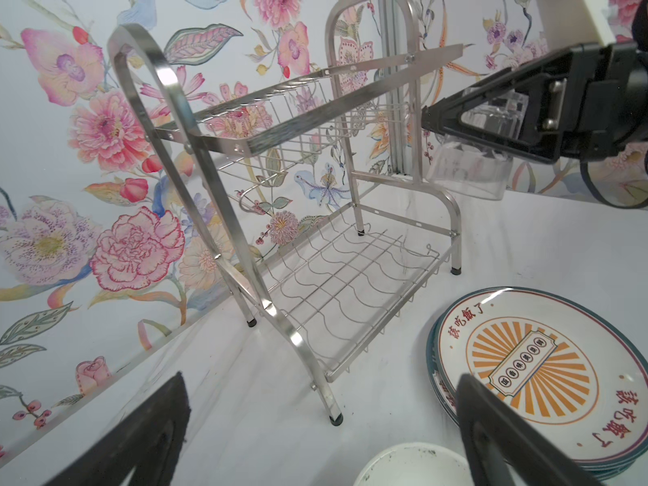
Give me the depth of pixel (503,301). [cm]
It's 38.7 centimeters away.
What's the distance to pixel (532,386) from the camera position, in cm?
The depth is 30.9 centimeters.
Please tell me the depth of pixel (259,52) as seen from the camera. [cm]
Close to 55.2 centimeters.
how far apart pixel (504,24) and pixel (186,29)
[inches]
Estimated: 25.2 inches.
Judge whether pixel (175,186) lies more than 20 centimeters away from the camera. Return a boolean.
True
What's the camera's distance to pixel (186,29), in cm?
46.0 centimeters.
